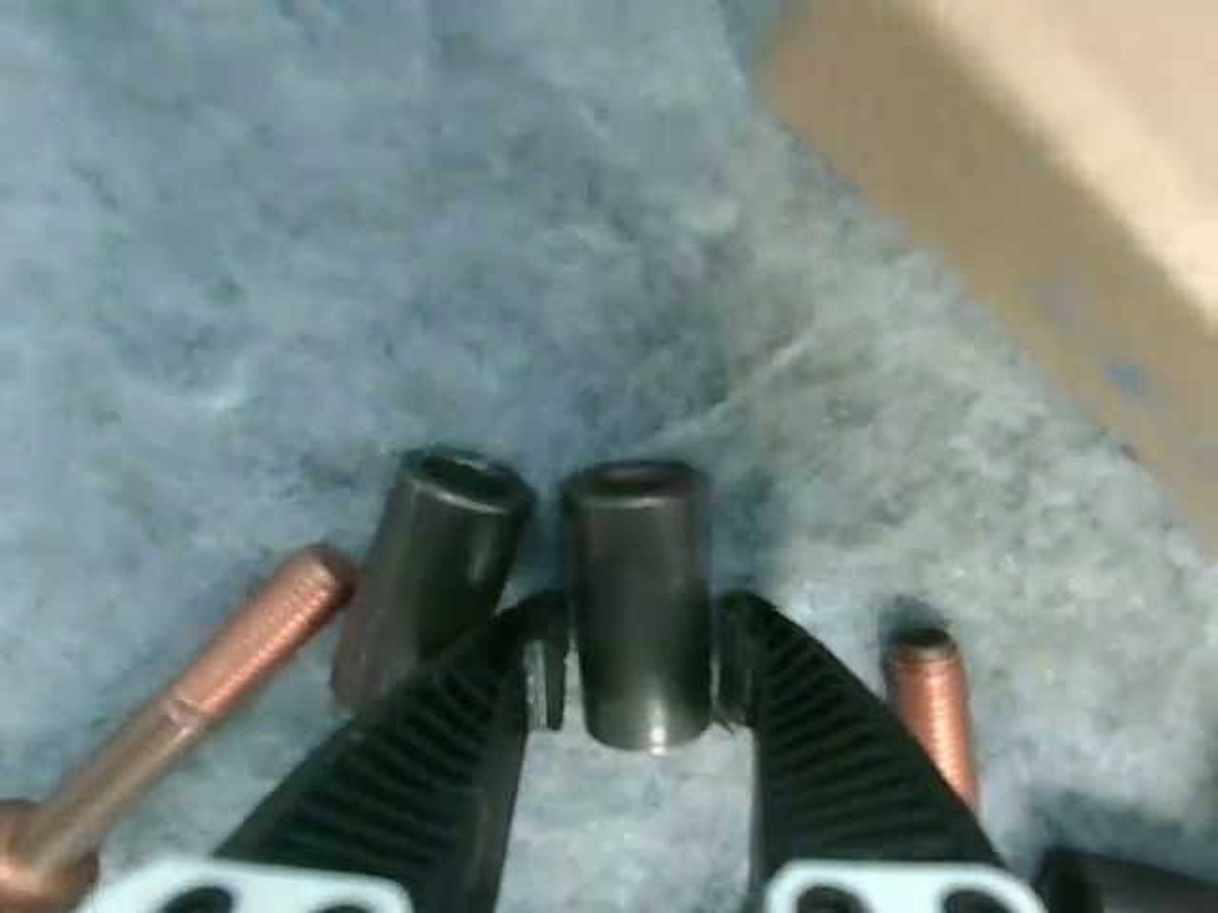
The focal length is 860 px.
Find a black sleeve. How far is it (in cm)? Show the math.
Location: (634, 562)
Endpoints: (633, 460), (641, 749)
Apparent size = √((641 − 633)² + (749 − 460)²) = 289 px
Real size ≈ 3.8 cm
Distance = focal length × real size / apparent size = 860 × 3.8 / 289 = 11.3 cm
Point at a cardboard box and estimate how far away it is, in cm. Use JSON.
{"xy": [990, 210], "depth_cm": 7.5}
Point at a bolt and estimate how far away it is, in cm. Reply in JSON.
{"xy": [191, 695], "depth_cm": 11.9}
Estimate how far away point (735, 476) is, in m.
0.12
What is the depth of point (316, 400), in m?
0.12
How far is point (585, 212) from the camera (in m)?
0.11
